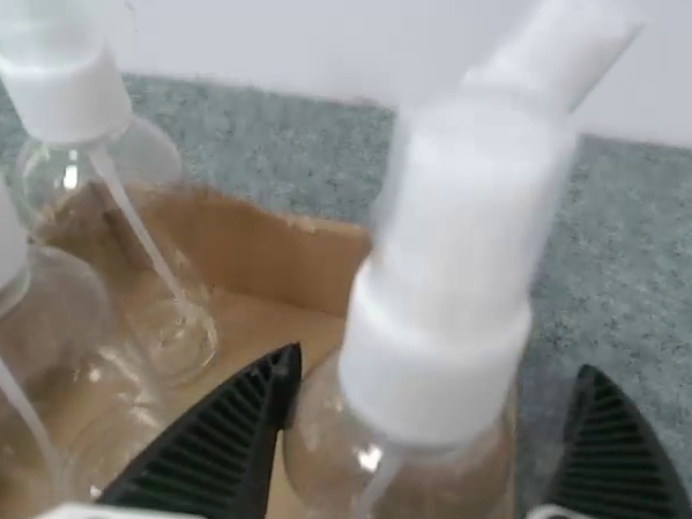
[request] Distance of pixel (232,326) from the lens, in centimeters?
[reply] about 22.2 cm
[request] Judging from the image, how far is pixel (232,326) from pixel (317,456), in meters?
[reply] about 0.128 m
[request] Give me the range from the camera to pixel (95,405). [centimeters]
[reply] about 19.6 cm
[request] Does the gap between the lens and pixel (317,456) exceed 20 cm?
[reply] no
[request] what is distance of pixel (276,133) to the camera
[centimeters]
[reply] about 29.9 cm
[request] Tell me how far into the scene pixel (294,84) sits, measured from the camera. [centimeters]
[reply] about 32.0 cm
